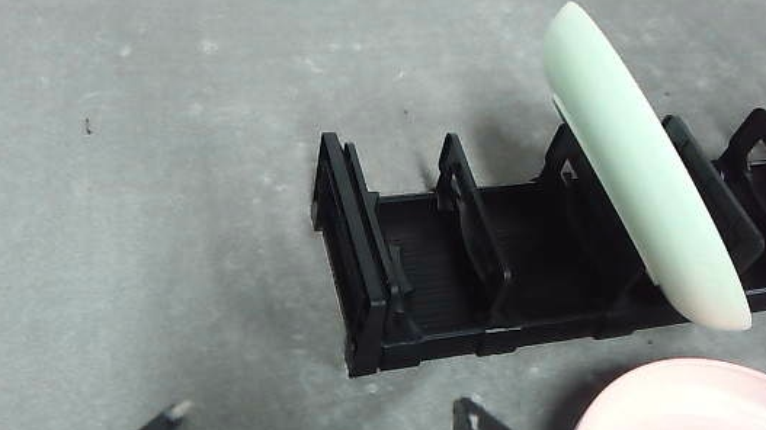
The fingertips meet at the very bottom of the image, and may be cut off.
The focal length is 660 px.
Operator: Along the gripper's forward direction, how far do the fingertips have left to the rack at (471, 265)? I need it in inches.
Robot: 10.8
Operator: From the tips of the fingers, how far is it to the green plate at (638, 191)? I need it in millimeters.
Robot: 232
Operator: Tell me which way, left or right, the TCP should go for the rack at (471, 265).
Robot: right
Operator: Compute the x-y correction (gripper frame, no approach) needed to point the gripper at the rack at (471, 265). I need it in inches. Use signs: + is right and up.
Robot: [3.6, -2.8]
